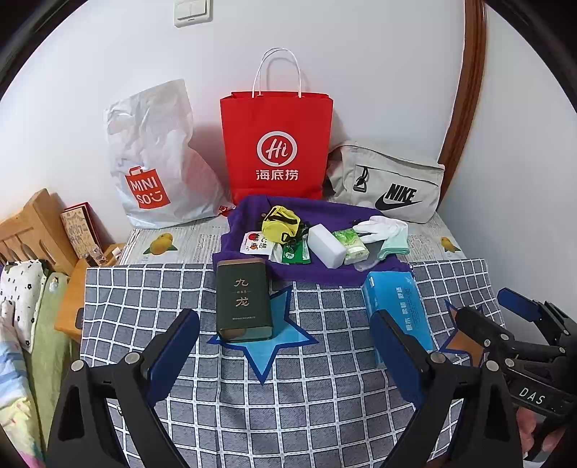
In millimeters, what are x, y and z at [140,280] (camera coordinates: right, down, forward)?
(-284, 61, 365)

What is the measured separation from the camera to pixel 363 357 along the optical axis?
0.312 m

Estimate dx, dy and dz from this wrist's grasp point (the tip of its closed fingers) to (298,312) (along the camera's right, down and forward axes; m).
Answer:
(0.022, 0.071, 0.232)

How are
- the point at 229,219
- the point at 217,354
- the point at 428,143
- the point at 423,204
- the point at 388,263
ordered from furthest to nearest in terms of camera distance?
1. the point at 428,143
2. the point at 423,204
3. the point at 229,219
4. the point at 388,263
5. the point at 217,354

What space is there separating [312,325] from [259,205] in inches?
11.92

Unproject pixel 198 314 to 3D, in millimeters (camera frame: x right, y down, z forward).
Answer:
(-144, 107, 341)

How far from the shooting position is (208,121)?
1.553ft

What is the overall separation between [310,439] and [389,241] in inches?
14.94

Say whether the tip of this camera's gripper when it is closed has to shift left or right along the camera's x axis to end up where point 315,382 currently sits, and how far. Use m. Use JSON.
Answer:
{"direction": "right", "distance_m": 0.044}

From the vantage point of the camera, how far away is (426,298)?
1.249ft

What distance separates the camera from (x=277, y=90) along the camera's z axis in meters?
0.441

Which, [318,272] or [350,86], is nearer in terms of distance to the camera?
[318,272]

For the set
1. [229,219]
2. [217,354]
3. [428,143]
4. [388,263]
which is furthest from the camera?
[428,143]

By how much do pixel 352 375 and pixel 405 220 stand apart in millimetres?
442

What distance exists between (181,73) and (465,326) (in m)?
0.663

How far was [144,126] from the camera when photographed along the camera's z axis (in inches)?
11.15

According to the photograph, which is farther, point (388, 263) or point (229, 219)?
point (229, 219)

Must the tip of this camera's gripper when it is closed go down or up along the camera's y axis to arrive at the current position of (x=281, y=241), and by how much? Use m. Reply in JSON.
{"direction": "up", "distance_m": 0.051}

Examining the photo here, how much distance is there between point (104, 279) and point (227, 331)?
319mm

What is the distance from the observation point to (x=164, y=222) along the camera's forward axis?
1.532ft

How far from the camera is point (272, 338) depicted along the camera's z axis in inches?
13.05

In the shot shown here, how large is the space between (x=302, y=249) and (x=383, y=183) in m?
0.267

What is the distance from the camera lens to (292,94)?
0.436m

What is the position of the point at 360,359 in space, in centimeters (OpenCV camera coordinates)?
(12.0, 17.5, 31.0)

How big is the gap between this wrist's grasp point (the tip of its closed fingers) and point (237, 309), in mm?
185

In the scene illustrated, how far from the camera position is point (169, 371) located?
74mm

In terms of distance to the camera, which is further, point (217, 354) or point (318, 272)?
point (318, 272)
